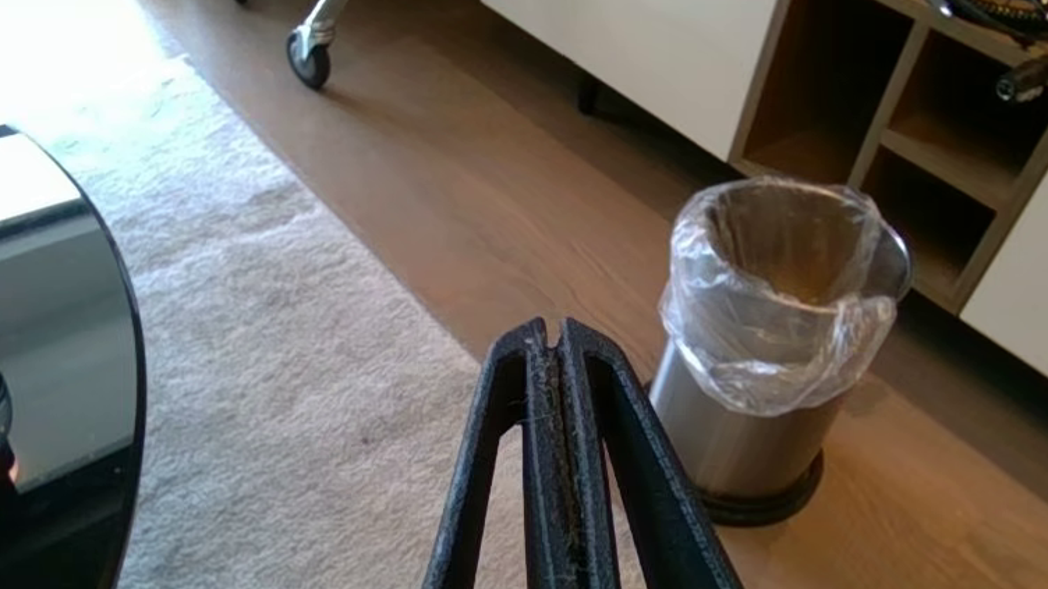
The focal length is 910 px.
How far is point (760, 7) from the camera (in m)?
1.153
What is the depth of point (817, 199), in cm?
90.4
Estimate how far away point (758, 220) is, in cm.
92.1
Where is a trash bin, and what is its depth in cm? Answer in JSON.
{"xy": [736, 390], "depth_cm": 81.4}
